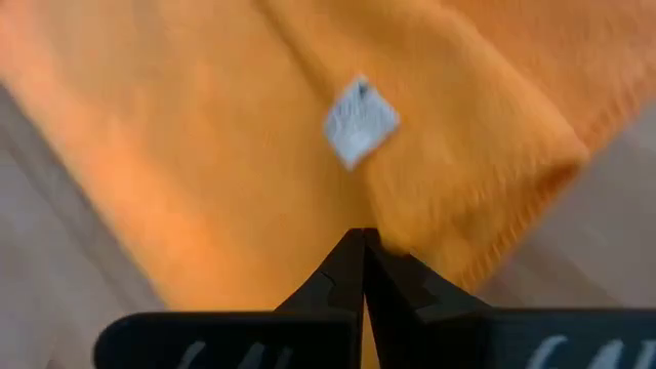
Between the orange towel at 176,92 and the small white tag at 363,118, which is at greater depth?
the orange towel
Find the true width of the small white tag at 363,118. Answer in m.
0.023 m
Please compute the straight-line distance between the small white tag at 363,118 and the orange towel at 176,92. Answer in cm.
9.7 cm
